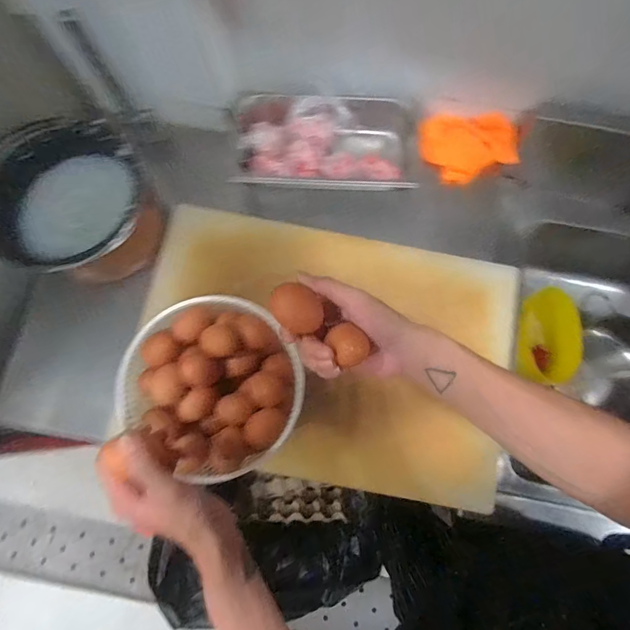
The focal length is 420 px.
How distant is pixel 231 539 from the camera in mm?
416

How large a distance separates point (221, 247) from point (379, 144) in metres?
0.351

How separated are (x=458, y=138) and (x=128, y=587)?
1.611 m

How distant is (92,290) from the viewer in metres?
0.801

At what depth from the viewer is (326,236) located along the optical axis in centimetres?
73.2

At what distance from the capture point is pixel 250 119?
2.448 ft

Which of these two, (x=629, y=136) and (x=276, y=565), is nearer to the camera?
(x=629, y=136)

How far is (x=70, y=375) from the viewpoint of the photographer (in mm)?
789

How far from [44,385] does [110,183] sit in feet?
1.203

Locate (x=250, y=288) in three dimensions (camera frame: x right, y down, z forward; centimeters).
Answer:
(-11.6, -4.8, 77.6)

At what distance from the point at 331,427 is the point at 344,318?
0.277 meters

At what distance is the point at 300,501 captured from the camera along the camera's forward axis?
3.277 ft

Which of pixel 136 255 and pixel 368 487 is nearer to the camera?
pixel 368 487

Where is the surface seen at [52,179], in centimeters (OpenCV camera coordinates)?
(-39.8, -20.7, 67.3)

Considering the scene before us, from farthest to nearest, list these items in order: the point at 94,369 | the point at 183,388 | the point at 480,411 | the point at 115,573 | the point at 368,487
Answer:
the point at 115,573 → the point at 94,369 → the point at 368,487 → the point at 183,388 → the point at 480,411

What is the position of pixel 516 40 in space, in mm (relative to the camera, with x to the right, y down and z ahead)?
(329, -445, 658)

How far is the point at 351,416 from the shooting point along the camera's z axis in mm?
633

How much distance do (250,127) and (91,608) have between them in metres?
1.600

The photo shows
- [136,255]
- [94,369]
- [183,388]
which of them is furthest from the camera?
[94,369]

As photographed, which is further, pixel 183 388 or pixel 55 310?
pixel 55 310

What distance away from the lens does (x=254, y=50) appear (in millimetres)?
718

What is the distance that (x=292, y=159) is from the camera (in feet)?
2.354

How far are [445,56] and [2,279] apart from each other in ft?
2.705
